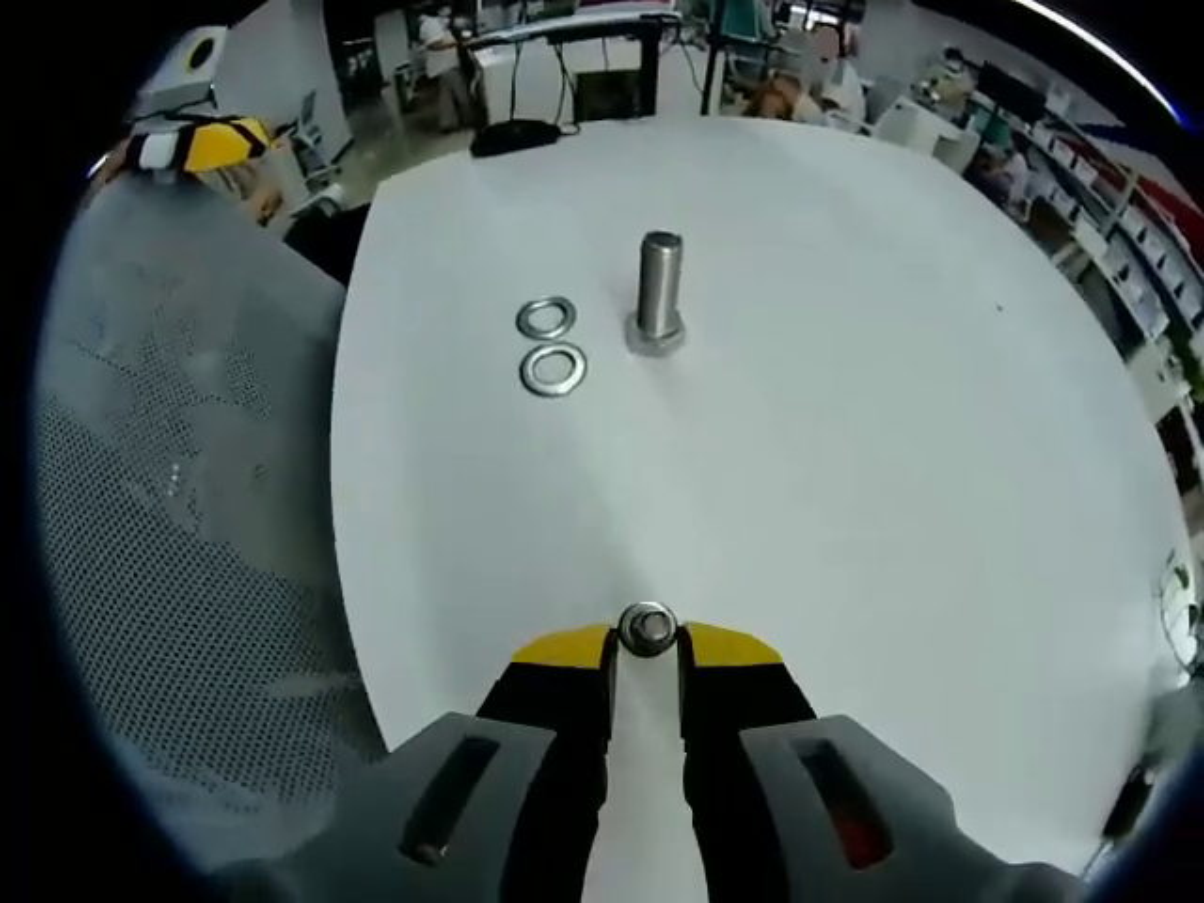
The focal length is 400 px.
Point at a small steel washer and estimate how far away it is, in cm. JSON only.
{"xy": [537, 386], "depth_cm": 19.9}
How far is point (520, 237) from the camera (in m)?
0.266
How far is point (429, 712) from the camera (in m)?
0.125
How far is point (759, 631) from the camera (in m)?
0.146
